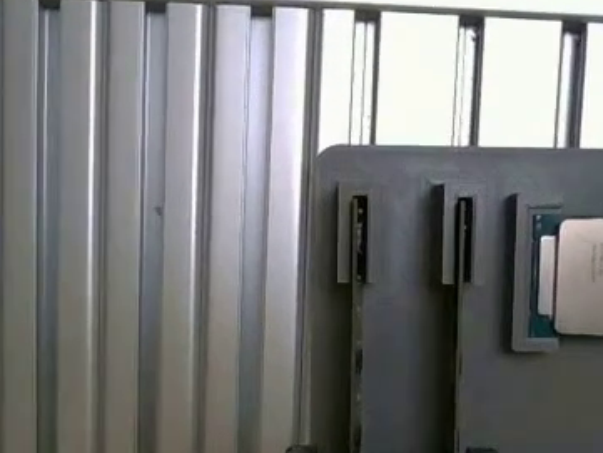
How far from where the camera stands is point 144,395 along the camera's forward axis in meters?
0.258

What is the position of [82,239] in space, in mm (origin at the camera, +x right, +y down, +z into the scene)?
(-84, 5, 259)

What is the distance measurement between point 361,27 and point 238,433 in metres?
0.165

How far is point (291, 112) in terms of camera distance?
0.840ft

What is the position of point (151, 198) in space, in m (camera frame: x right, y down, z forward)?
(-0.058, -0.011, 0.259)

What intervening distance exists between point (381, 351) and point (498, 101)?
0.347ft

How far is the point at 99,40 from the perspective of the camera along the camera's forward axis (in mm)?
260

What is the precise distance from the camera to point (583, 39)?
25.2cm

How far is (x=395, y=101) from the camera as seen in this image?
254mm

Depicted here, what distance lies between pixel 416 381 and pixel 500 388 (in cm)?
3.2

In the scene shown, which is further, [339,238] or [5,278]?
[5,278]

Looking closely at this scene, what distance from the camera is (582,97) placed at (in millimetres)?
251

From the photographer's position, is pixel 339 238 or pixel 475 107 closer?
pixel 339 238

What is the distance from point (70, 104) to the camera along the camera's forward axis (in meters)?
0.260

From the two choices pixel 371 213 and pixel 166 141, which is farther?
pixel 166 141

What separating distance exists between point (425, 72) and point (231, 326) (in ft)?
0.403

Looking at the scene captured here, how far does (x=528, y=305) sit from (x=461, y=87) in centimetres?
8.7

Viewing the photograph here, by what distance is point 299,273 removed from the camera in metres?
0.255

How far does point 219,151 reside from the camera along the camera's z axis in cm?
25.7

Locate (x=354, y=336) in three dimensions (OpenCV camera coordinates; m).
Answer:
(0.019, 0.039, 0.231)

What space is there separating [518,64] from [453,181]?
0.173 feet
